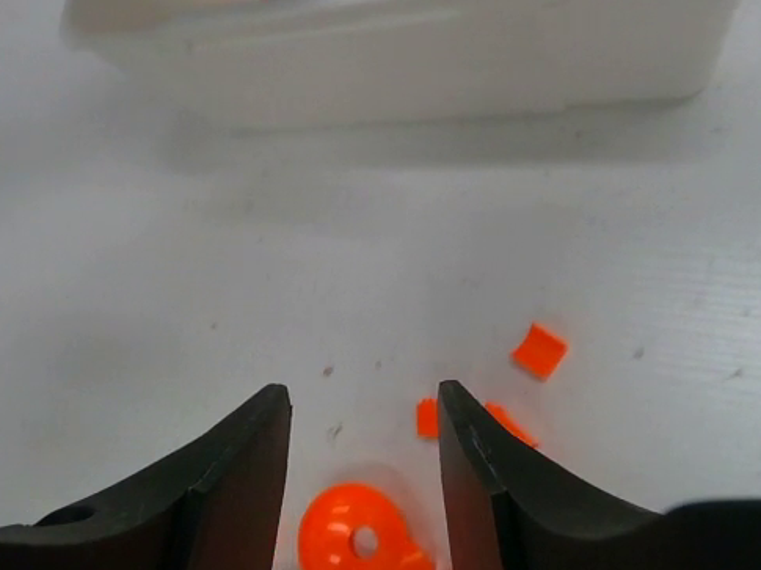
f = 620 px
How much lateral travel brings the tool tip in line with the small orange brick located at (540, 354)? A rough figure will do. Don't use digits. right by seven centimetres
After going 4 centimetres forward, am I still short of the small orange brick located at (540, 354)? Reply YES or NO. YES
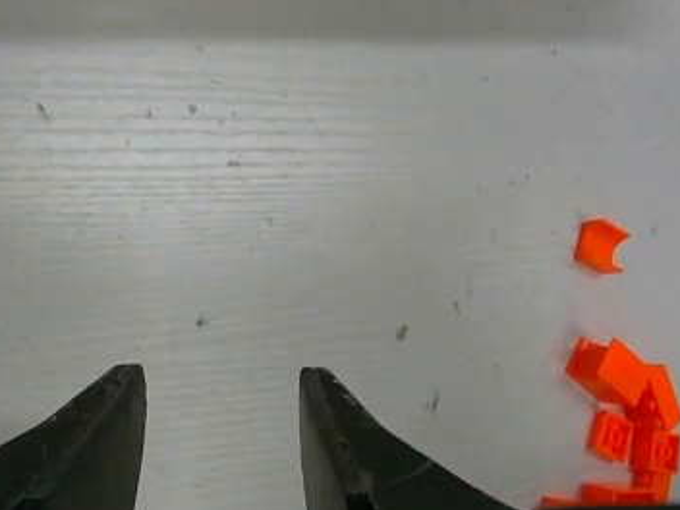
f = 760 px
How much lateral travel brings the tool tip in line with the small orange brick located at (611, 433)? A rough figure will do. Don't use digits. right by fourteen centimetres
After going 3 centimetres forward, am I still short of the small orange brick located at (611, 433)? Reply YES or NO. YES
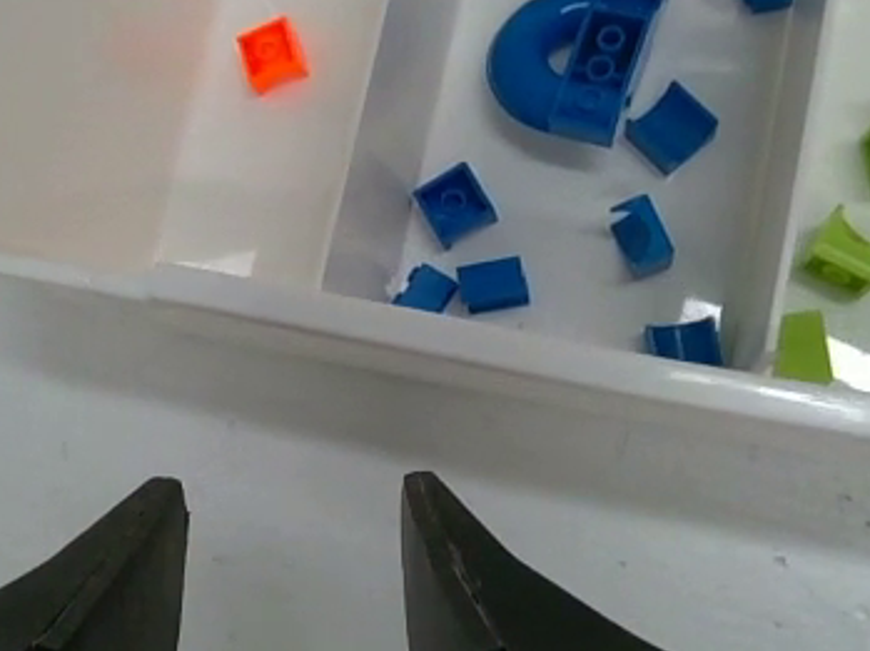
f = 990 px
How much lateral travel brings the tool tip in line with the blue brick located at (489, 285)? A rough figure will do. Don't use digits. right by five centimetres
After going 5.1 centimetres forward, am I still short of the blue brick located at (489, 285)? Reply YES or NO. YES
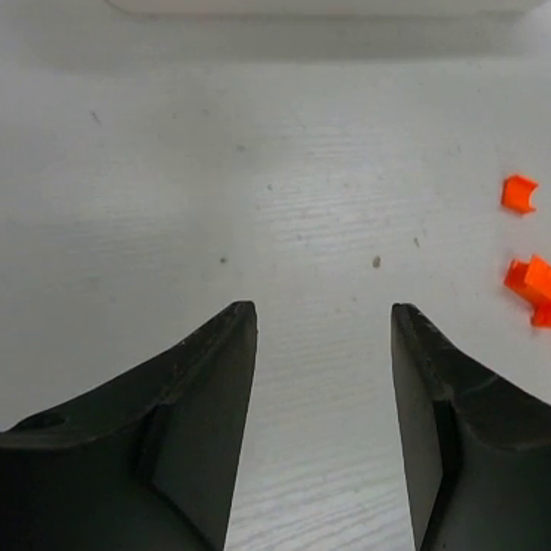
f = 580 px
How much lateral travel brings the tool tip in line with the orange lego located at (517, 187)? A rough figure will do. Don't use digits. right by nine centimetres
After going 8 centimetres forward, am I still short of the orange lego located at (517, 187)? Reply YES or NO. YES
